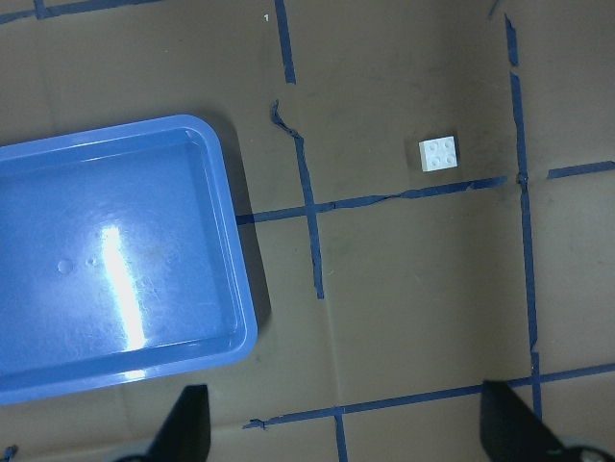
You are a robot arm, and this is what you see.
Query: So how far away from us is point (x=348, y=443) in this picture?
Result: 531 millimetres
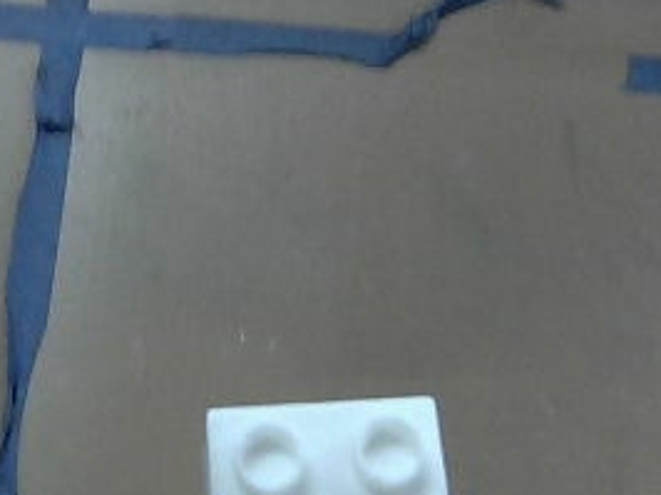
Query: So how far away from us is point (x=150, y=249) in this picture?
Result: 251 millimetres
